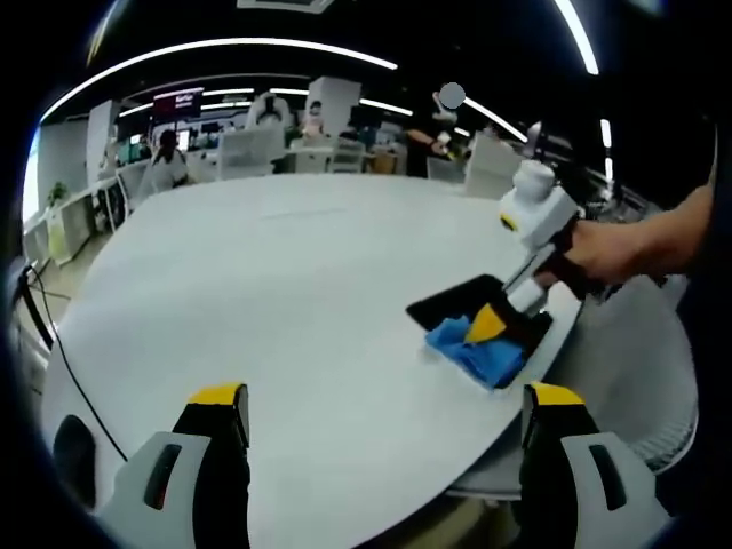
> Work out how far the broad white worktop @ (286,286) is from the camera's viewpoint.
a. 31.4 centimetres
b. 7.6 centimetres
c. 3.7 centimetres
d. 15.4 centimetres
a
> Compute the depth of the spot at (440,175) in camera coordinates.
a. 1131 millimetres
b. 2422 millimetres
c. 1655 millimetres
c
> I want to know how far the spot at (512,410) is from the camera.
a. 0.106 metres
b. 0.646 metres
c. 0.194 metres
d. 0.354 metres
c
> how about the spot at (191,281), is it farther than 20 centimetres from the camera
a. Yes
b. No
a
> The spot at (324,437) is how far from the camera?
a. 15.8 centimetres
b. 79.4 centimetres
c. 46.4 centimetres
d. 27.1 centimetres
a
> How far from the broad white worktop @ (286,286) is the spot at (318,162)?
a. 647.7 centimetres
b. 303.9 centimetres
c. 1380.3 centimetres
b
